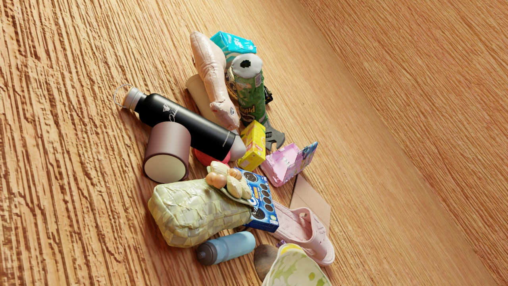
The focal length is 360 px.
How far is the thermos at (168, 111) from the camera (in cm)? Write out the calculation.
Edge pixels: (125, 96), (231, 148)
Real span parallel to the image plane ≈ 22.2 cm
Span in the image = sqrt((231 - 125)^2 + (148 - 96)^2) = 118 px
Distance = focal length * real span / span in the image = 360 * 22.2 / 118 = 67.7 cm
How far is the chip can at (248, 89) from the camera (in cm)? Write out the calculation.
Edge pixels: (242, 54), (247, 125)
Real span parallel to the image plane ≈ 17.5 cm
Span in the image = sqrt((247 - 242)^2 + (125 - 54)^2) = 71 px
Distance = focal length * real span / span in the image = 360 * 17.5 / 71 = 88.7 cm
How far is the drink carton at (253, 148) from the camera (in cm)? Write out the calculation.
Edge pixels: (255, 120), (250, 171)
Real span parallel to the image plane ≈ 12.6 cm
Span in the image = sqrt((255 - 250)^2 + (171 - 120)^2) = 51 px
Distance = focal length * real span / span in the image = 360 * 12.6 / 51 = 88.9 cm
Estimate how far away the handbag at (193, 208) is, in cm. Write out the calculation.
Edge pixels: (150, 212), (252, 212)
Real span parallel to the image plane ≈ 16.7 cm
Span in the image = 252 - 150 = 102 px
Distance = focal length * real span / span in the image = 360 * 16.7 / 102 = 58.9 cm
